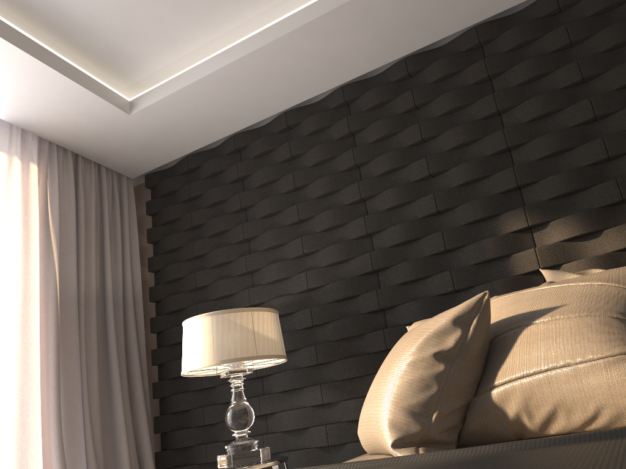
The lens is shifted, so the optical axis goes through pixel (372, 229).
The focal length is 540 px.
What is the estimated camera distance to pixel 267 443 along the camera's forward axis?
2.82 m

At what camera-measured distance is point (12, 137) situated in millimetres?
2911

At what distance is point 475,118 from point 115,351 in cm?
239

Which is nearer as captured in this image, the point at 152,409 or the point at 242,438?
the point at 242,438

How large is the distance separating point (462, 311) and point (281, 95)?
2.07m

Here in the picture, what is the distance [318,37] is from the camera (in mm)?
2652

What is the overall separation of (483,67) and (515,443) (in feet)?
6.83

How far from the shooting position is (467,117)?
2700 mm

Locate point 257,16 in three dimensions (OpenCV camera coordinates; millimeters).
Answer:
(-577, -1068, 2703)

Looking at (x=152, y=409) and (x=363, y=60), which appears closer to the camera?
(x=363, y=60)

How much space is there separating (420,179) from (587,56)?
963 mm

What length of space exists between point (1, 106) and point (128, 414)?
1800 mm

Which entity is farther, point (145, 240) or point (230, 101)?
point (145, 240)

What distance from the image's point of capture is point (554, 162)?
246 centimetres

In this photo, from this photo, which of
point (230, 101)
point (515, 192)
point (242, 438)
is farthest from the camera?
point (230, 101)

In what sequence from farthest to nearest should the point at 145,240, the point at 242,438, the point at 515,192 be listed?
the point at 145,240 > the point at 515,192 > the point at 242,438

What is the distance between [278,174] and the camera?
3.17 m

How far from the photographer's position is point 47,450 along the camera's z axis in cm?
261

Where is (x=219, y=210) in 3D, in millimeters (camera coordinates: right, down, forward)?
(-956, -114, 3361)

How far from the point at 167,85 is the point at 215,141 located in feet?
2.26

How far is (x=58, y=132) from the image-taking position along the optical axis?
3.07 meters

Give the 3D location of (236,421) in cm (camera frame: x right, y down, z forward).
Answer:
(-58, 82, 229)

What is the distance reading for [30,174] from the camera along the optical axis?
294cm
